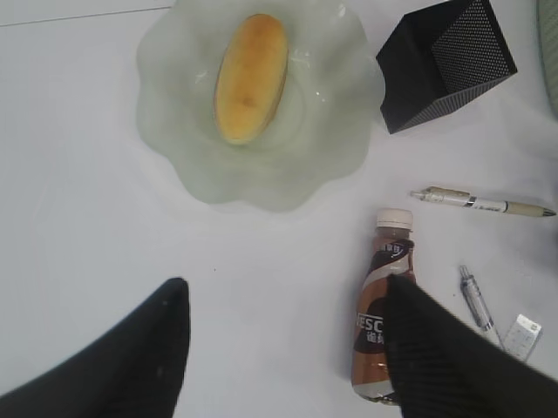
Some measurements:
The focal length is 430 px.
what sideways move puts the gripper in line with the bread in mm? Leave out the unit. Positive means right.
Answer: -28
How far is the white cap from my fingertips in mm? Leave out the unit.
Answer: 282
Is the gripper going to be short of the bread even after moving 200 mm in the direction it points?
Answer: yes
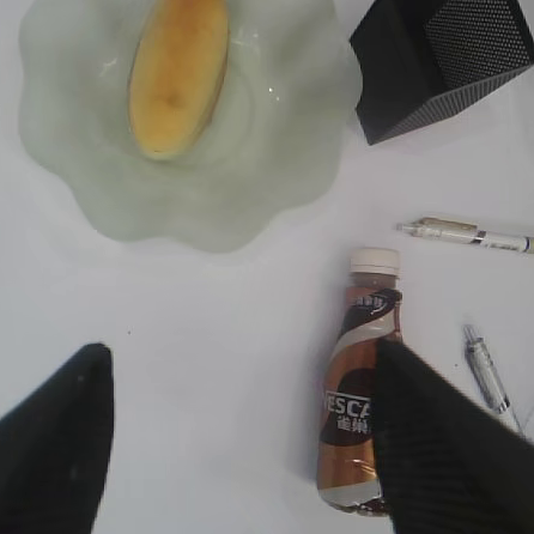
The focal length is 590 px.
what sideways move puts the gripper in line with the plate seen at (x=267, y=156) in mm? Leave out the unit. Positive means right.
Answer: 22
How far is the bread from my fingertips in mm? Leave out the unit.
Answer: 275
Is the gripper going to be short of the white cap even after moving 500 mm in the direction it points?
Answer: no
